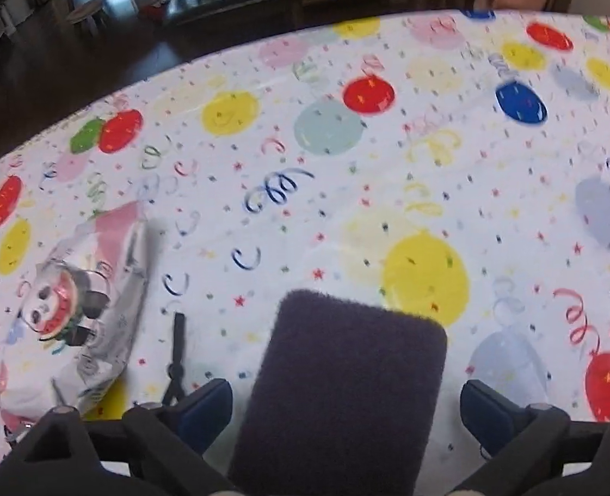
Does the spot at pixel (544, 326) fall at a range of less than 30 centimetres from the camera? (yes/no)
Yes
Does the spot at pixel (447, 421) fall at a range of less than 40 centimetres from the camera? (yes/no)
Yes
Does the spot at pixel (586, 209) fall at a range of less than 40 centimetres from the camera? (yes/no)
Yes
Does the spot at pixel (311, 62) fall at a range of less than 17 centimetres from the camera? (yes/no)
No
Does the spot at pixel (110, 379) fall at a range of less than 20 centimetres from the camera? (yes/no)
Yes
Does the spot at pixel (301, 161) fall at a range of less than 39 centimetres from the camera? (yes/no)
Yes
